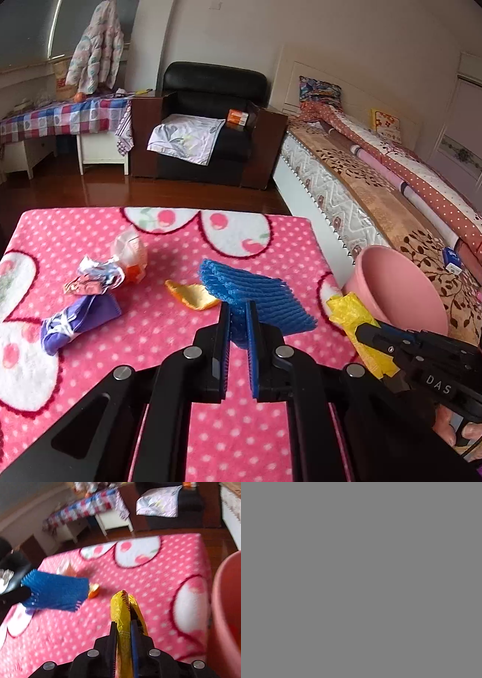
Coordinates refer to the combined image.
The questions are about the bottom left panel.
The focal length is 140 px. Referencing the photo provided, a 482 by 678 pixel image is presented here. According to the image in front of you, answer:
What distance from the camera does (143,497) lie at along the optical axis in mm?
1186

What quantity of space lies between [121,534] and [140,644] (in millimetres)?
1654

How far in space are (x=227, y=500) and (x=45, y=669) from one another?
4.082 feet

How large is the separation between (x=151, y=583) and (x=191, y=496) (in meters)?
1.18

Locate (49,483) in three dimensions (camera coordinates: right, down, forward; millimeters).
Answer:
(-1174, -1612, 1791)

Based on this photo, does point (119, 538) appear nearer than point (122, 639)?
No

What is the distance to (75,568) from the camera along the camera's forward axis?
37.8cm

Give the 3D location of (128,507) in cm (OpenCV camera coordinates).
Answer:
(7.9, -72.0, 130.7)

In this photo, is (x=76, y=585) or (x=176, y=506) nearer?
(x=76, y=585)

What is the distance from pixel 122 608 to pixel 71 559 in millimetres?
340

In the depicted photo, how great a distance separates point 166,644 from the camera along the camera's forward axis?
15.9 cm

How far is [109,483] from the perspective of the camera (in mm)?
1634

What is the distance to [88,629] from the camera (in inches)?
8.83

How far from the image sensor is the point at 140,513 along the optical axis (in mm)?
1265

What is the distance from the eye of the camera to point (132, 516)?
4.522 ft

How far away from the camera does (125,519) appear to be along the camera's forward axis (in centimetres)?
141.9

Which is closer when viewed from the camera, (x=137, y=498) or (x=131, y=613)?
(x=131, y=613)

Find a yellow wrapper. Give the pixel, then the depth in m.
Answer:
(122,612), 0.121 m
